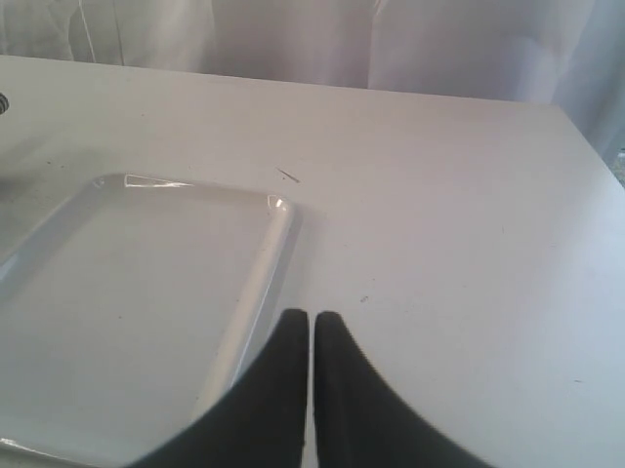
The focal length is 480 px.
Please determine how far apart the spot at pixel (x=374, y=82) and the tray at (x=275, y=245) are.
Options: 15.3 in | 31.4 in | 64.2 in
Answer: 15.3 in
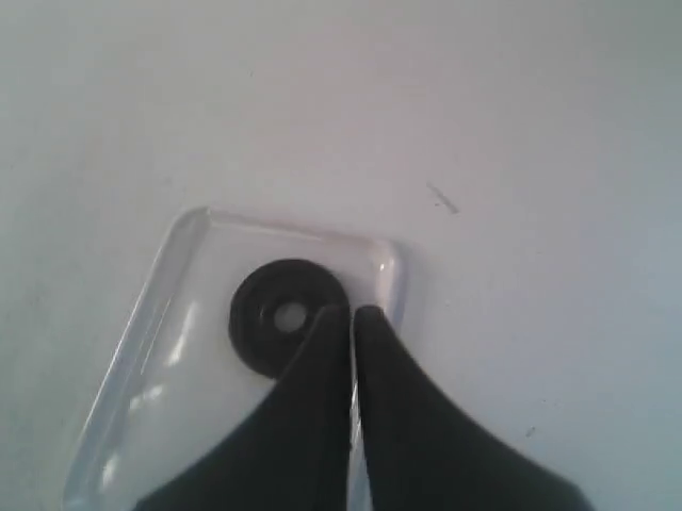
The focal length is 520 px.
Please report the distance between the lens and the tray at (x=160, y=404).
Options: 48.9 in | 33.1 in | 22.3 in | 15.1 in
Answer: 15.1 in
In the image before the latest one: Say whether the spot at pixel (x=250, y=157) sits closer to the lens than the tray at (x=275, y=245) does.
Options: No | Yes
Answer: No
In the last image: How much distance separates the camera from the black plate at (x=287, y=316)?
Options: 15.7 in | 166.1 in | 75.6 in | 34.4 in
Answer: 15.7 in
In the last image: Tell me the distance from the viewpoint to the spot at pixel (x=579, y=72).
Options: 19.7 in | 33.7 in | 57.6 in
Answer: 19.7 in
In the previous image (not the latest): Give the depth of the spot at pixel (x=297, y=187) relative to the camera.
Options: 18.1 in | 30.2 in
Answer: 18.1 in
